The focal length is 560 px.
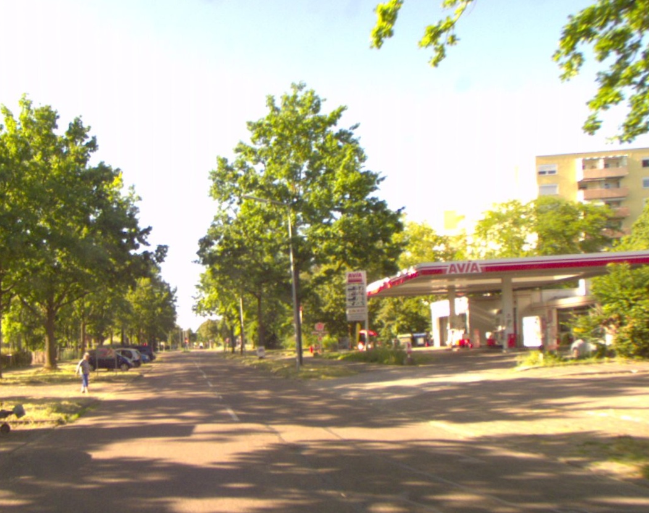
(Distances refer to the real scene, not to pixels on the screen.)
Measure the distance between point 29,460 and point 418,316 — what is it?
6131 cm

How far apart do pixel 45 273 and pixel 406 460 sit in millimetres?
25708

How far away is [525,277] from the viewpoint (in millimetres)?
41743

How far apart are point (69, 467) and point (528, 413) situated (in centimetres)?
952

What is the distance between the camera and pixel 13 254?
69.4 ft

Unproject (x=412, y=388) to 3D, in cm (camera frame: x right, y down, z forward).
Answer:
(260, 433, 1917)

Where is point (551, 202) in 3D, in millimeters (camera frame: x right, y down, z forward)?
(24636, -5489, 77105)

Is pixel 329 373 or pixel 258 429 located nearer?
pixel 258 429

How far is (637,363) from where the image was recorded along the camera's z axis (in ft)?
73.1

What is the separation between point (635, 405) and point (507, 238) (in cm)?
5982

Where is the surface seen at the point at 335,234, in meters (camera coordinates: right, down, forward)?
(0.11, -0.99, 29.81)

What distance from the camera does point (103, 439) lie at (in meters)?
9.46

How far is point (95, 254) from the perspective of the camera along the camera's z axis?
2522 cm

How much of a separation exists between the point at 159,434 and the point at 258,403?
19.9ft

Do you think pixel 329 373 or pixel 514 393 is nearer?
pixel 514 393

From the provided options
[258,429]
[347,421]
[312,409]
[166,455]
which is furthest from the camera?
[312,409]

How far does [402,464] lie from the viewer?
794cm

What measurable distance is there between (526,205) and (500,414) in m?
69.6

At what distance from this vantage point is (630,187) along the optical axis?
89497 millimetres

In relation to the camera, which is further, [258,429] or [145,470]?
[258,429]

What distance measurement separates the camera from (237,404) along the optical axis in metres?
15.3

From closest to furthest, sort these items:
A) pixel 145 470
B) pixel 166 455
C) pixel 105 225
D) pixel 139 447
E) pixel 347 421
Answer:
pixel 145 470
pixel 166 455
pixel 139 447
pixel 347 421
pixel 105 225

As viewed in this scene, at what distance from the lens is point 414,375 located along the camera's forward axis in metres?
24.3
